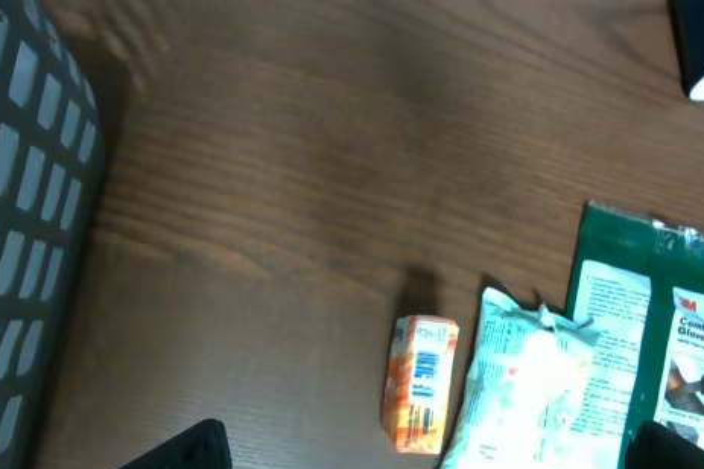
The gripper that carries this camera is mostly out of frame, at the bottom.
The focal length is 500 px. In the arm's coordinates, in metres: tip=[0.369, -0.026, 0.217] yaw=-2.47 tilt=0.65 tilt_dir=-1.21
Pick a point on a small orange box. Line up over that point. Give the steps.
Small orange box: pixel (426, 334)
Going straight down, the gripper lands at: (342, 383)
Gap right in the picture ≈ 0.043 m
Gap up in the picture ≈ 0.030 m
Picture right, in the arm's axes = (cos(yaw), sin(yaw)) = (cos(-2.47), sin(-2.47)) = (-0.783, -0.622)
Picture up, in the arm's axes = (-sin(yaw), cos(yaw)) = (0.622, -0.783)
Move = gap right * picture right + gap up * picture up = 0.043 * (-0.783, -0.622) + 0.030 * (0.622, -0.783) = (-0.015, -0.050) m
New position = tip + move = (0.369, -0.026) + (-0.015, -0.050) = (0.354, -0.076) m
Length of the move = sqrt((-0.015)^2 + (-0.050)^2) = 0.052 m
Lined up before moving (within 0.02 m)? 0.052 >= 0.02, so no
